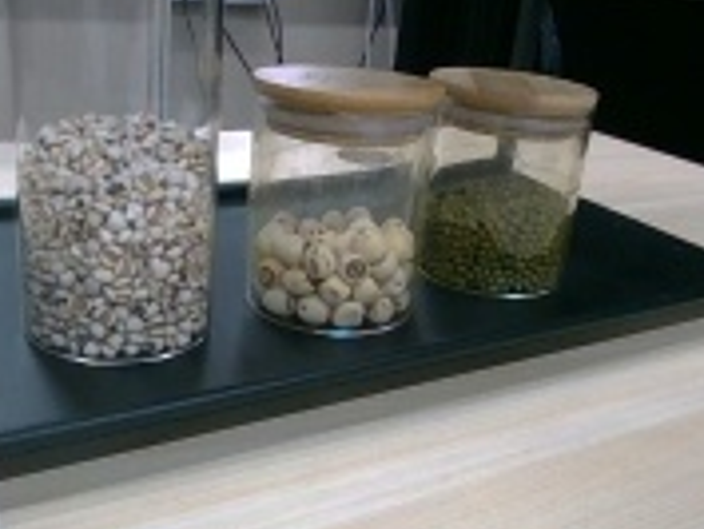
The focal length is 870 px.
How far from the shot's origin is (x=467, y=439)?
307 millimetres

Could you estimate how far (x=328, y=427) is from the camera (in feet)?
0.99

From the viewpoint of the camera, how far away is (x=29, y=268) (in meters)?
0.30

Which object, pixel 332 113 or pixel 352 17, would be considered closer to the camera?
pixel 332 113

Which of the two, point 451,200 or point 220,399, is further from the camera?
point 451,200

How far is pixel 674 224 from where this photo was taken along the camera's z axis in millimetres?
603

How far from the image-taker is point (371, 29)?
7.265 ft

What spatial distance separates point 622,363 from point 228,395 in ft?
0.61

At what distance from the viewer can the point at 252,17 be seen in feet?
6.65

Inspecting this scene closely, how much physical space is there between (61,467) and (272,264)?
0.12 metres

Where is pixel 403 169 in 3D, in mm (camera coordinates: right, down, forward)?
(20, -37, 344)

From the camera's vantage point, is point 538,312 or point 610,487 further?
point 538,312

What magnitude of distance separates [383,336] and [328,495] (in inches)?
4.19

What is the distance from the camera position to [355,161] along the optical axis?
335 mm

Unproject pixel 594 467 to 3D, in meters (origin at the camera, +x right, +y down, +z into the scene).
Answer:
(0.084, 0.071, 0.299)

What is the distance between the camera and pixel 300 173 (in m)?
0.34

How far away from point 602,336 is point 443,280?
0.08 meters

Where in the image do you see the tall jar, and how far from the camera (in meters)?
[117, 125], 0.281 meters
